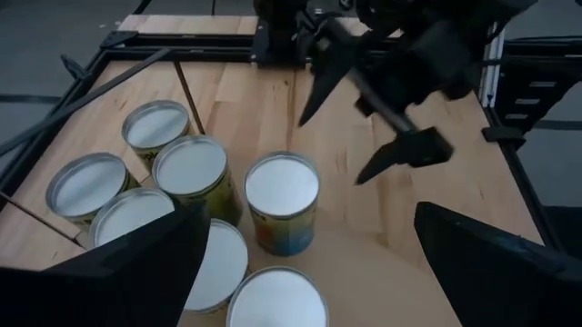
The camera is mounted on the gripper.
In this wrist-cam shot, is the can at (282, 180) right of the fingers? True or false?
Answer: false
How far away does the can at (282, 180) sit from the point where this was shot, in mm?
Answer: 260 mm
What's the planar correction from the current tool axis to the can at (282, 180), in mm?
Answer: left: 20 mm, then down: 45 mm
